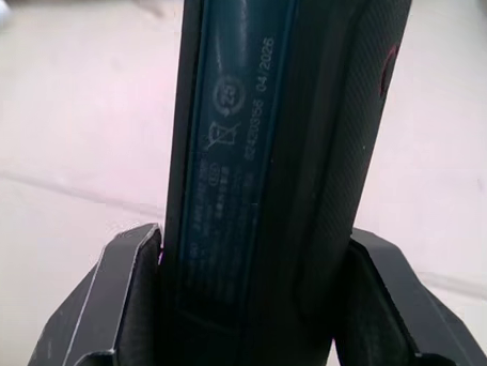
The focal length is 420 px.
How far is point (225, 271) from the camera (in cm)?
6.8
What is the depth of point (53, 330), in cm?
6.2
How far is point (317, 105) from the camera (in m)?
0.060
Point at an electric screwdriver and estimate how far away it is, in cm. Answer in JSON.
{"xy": [289, 48], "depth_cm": 5.7}
